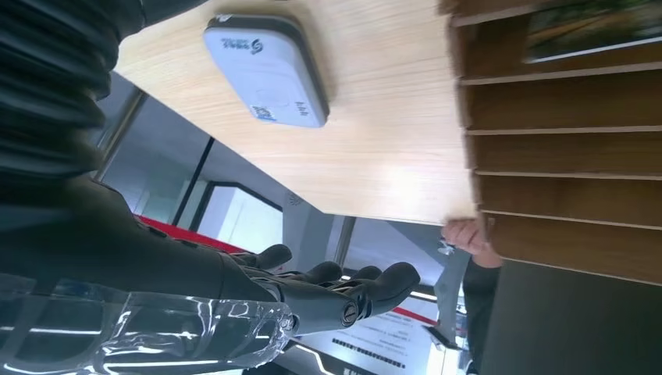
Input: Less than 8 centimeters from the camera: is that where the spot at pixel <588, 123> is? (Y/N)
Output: N
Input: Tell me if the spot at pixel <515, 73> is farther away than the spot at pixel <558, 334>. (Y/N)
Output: N
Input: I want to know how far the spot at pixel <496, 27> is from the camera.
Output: Approx. 14.6 centimeters
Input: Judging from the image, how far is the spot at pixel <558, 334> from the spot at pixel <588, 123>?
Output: Approx. 16.3 centimeters
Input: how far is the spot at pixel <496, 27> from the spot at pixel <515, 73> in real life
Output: Approx. 3.0 centimeters
